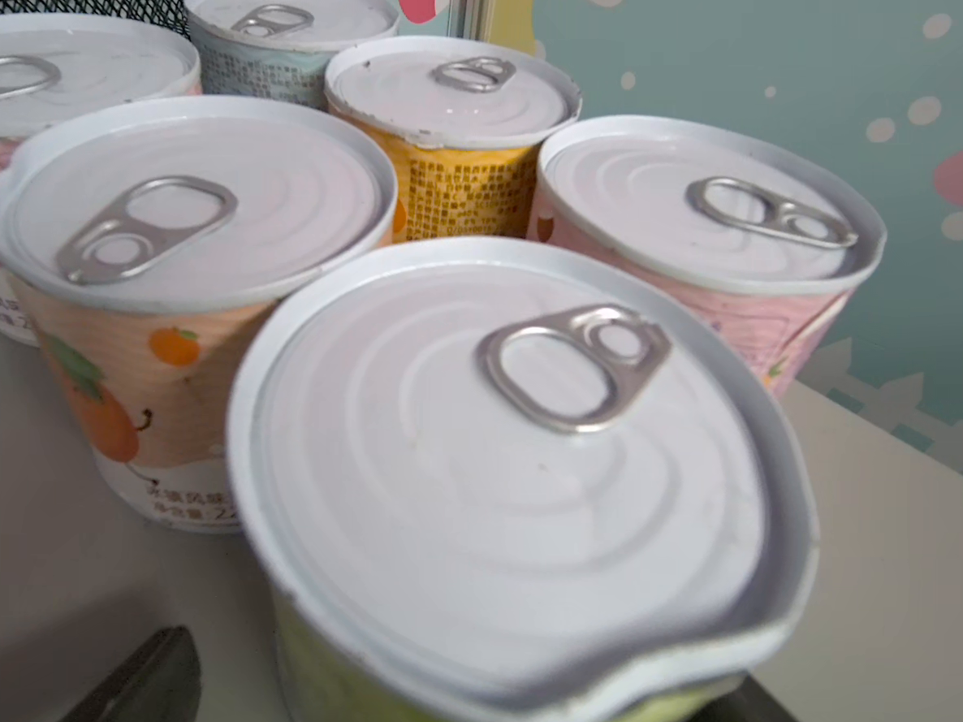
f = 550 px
How much should the end effector move right or left, up or down, and forward or back to get to the white-blue can? A rough figure will do. Don't use digits.
Answer: Left by five centimetres, then up by ten centimetres, then forward by fifteen centimetres.
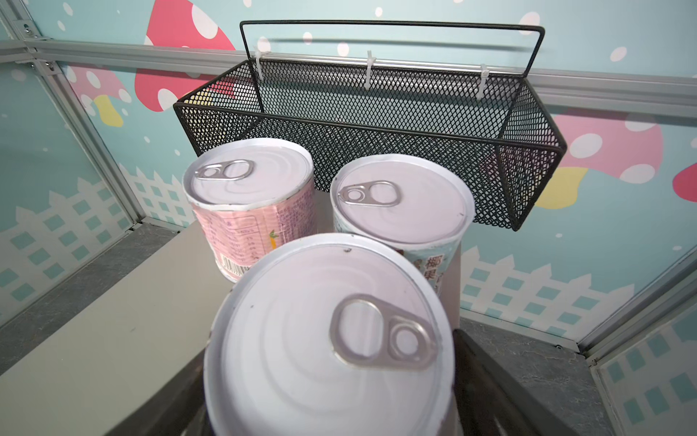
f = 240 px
How much should the end effector move right or left, up or down, and forward or back to get to the pink can at column 250, row 180? A rough figure will do. Don't use digits.
Answer: Left by five centimetres, then up by four centimetres, then forward by seven centimetres.
